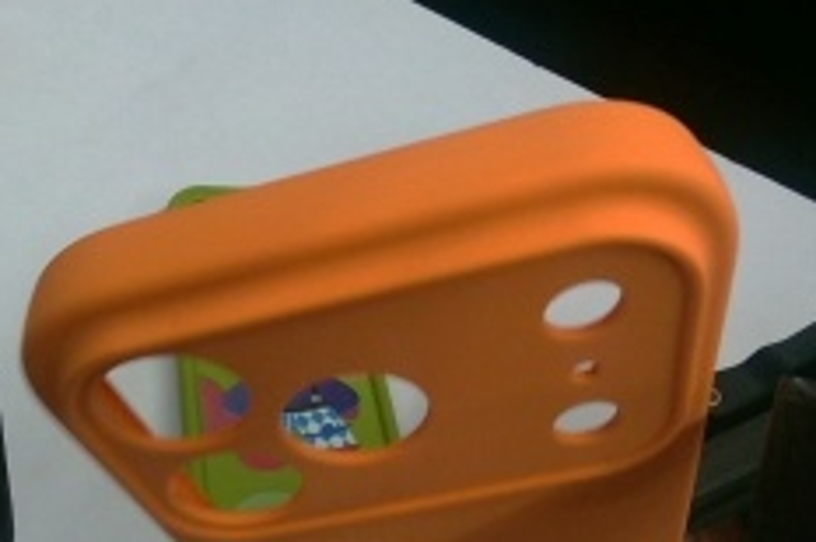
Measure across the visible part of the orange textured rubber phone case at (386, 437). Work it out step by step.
Real span: about 7.4 cm
Opposite edges: (141, 502), (716, 351)
Span in the image = sqrt((716 - 141)^2 + (502 - 351)^2) = 594 px
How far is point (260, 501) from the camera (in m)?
0.244
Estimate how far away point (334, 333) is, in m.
0.080
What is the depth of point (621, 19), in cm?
53.5
